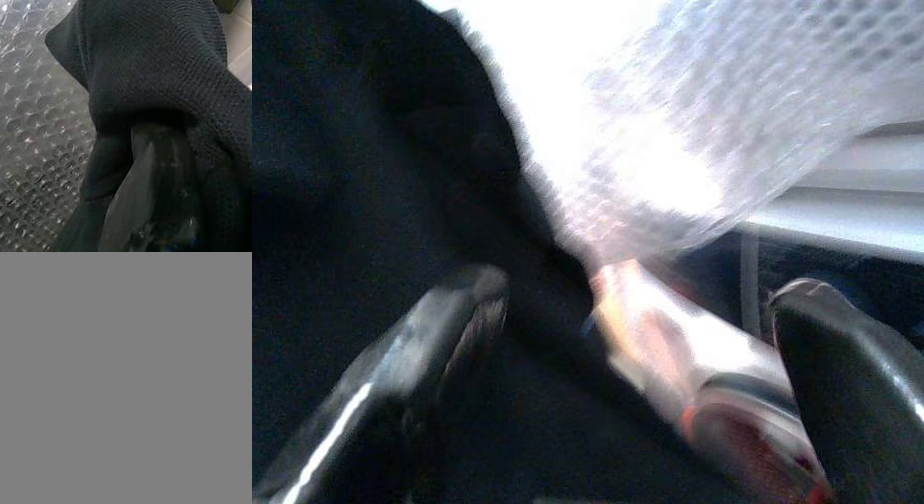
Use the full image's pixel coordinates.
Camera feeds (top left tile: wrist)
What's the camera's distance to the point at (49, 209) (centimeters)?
approximately 27.8 centimeters
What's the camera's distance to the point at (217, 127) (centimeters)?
approximately 6.8 centimeters
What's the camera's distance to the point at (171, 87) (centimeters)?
approximately 7.6 centimeters
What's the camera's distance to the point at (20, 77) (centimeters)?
approximately 18.7 centimeters
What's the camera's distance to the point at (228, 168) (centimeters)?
approximately 6.8 centimeters
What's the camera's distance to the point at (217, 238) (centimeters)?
approximately 6.5 centimeters
